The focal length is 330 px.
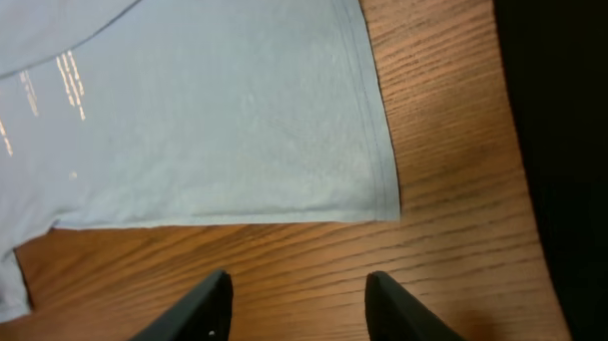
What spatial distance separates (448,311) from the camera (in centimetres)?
22.2

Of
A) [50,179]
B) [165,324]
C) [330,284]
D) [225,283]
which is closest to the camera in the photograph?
[165,324]

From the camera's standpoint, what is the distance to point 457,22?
0.594ft

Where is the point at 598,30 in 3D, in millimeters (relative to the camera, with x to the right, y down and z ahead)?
(144, -69, 161)

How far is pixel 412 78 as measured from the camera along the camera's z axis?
0.20 metres

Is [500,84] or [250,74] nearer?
[500,84]

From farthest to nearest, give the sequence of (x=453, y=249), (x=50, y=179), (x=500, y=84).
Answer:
1. (x=50, y=179)
2. (x=453, y=249)
3. (x=500, y=84)

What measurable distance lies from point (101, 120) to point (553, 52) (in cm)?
33.3

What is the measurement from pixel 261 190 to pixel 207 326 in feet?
0.58

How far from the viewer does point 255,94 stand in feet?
0.76

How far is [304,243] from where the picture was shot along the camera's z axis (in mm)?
247

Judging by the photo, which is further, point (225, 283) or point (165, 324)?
point (225, 283)

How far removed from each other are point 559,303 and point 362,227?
124 mm

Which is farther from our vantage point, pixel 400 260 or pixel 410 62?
pixel 400 260

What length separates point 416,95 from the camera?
0.646 feet

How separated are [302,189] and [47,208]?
0.968ft

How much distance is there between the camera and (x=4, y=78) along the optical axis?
1.032ft

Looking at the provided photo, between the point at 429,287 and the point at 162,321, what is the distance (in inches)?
7.98

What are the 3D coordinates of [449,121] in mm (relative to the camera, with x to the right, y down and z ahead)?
(87, -29, 194)

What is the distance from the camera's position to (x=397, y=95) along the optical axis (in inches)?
7.90

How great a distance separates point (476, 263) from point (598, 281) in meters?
0.06

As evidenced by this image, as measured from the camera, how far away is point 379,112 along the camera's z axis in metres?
0.21

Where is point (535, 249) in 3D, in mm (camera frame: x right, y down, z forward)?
(139, 48, 195)
